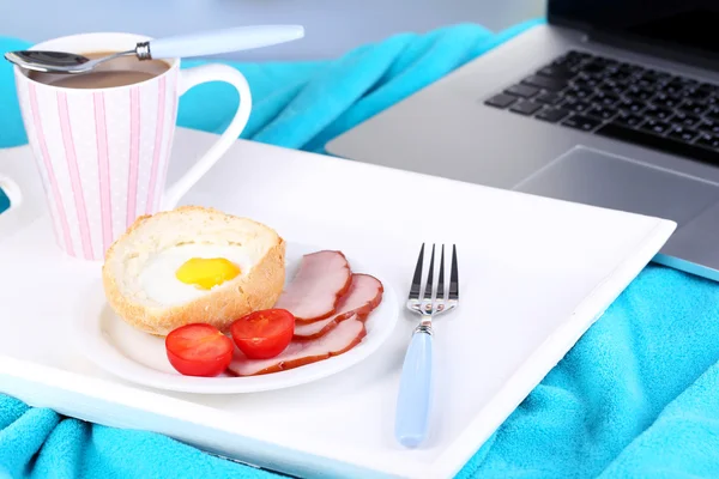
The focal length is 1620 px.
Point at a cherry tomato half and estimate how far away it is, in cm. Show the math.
Position in the image: (199, 350)
Edge pixels: (165, 345), (231, 355)
Size in pixels = √((231 − 165)² + (355 − 345)²) = 67 px
Actual size ≈ 3.6 cm
Distance = focal length × actual size ÷ size in pixels = 1620 × 3.6 ÷ 67 = 87.0 cm
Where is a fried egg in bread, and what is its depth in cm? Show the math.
Position in the image: (193, 268)
Edge pixels: (104, 280), (282, 259)
Size in pixels = √((282 − 104)² + (280 − 259)²) = 179 px
Actual size ≈ 10.4 cm
Distance = focal length × actual size ÷ size in pixels = 1620 × 10.4 ÷ 179 = 94.1 cm
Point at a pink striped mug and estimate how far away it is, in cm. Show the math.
Position in the image: (113, 144)
Edge pixels: (50, 216), (204, 65)
Size in pixels = √((204 − 50)² + (216 − 65)²) = 216 px
Actual size ≈ 13.5 cm
Distance = focal length × actual size ÷ size in pixels = 1620 × 13.5 ÷ 216 = 101.2 cm
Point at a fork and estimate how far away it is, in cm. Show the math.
Position in the image: (421, 349)
Edge pixels: (406, 444), (442, 246)
Size in pixels = √((442 − 406)² + (444 − 246)²) = 201 px
Actual size ≈ 10.8 cm
Distance = focal length × actual size ÷ size in pixels = 1620 × 10.8 ÷ 201 = 87.0 cm
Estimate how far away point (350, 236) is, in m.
1.07
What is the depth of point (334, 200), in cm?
110.4
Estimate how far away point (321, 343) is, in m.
0.90
